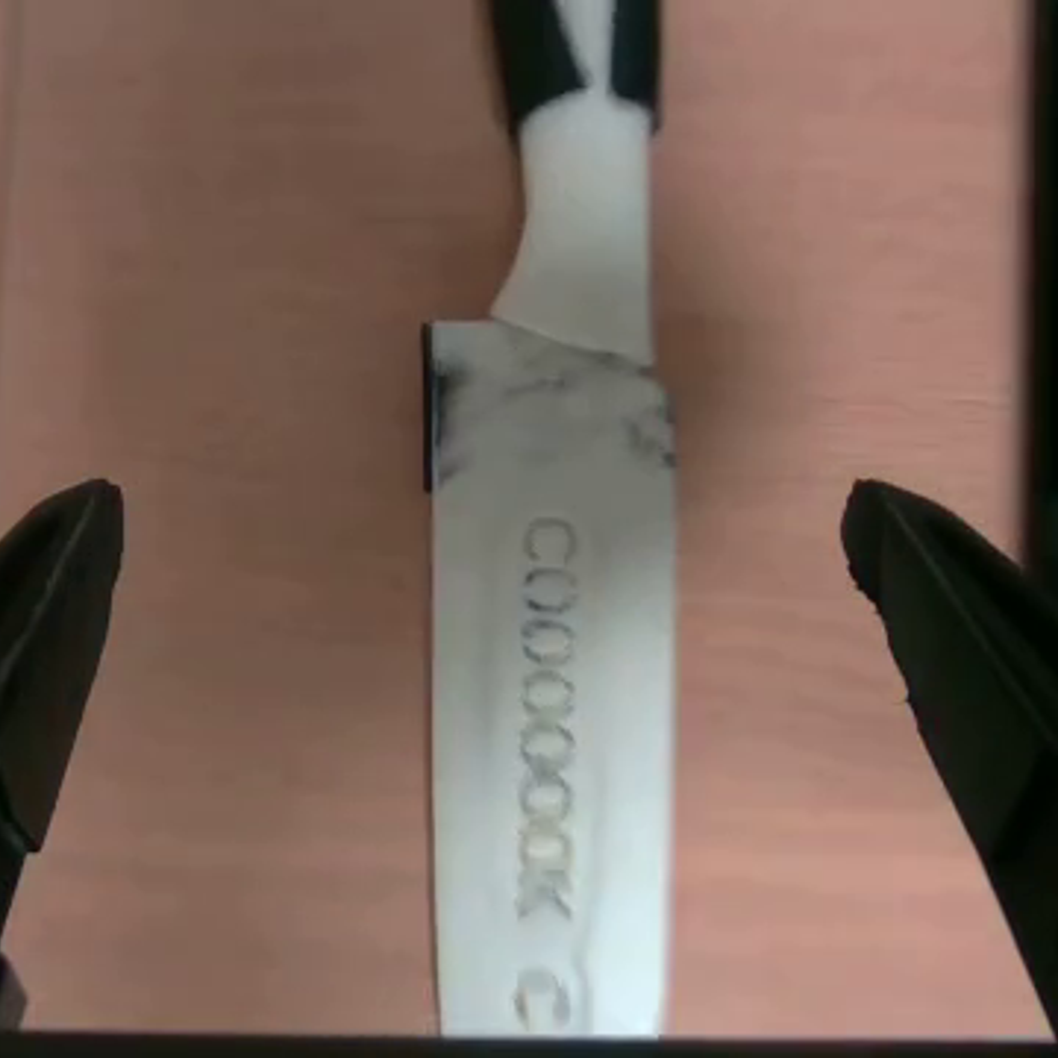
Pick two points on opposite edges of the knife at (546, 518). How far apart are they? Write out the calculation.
True span ≈ 4.6 cm
Endpoints: (432, 520), (673, 517)
Apparent span = sqrt((673 - 432)^2 + (520 - 517)^2) = 241 px
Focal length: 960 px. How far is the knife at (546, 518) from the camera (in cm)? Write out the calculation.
Depth = focal length * true span / apparent span = 960 * 4.6 / 241 = 18.3 cm
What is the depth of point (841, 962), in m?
0.186
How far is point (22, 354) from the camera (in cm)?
19.7
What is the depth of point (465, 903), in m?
0.175
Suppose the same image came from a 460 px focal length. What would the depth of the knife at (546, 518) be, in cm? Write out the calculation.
Depth = focal length * true span / apparent span = 460 * 4.6 / 241 = 8.8 cm
